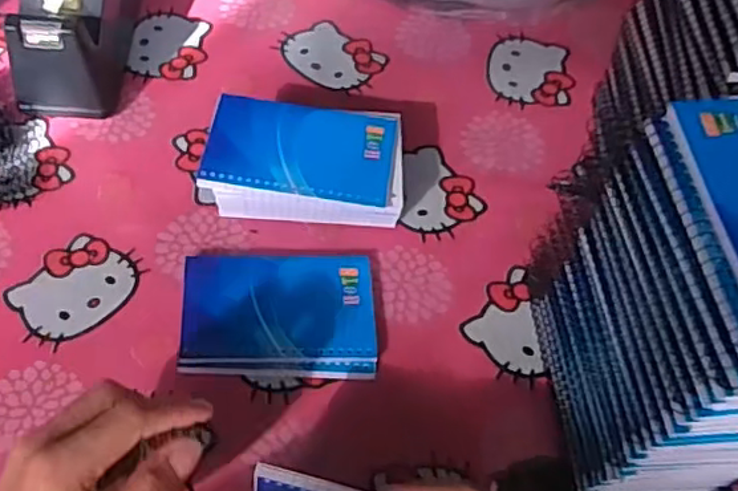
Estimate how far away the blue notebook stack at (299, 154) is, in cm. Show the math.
Edge pixels: (201, 156), (403, 170)
Physical size ≈ 14.7 cm
Size in pixels = √((403 − 201)² + (170 − 156)²) = 202 px
Focal length ≈ 740 px
Distance = focal length × physical size ÷ size in pixels = 740 × 14.7 ÷ 202 = 53.9 cm
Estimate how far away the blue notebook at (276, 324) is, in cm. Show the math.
Edge pixels: (180, 317), (376, 317)
Physical size ≈ 13.3 cm
Size in pixels = 376 − 180 = 196 px
Distance = focal length × physical size ÷ size in pixels = 740 × 13.3 ÷ 196 = 50.2 cm
